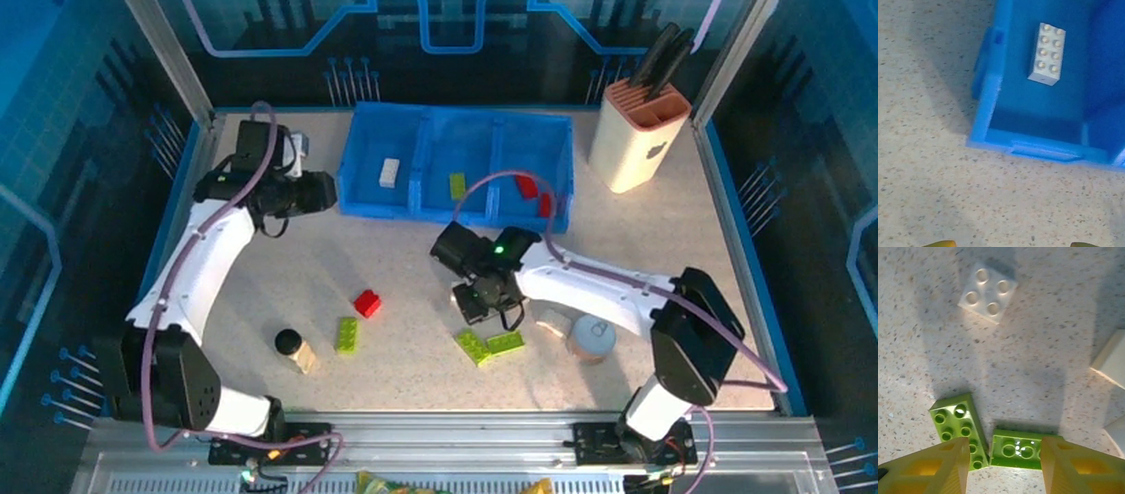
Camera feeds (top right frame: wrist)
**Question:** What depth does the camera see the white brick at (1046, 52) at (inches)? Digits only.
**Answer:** 12

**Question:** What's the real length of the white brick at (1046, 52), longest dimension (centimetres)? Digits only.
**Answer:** 7

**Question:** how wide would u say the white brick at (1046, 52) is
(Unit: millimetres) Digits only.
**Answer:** 32

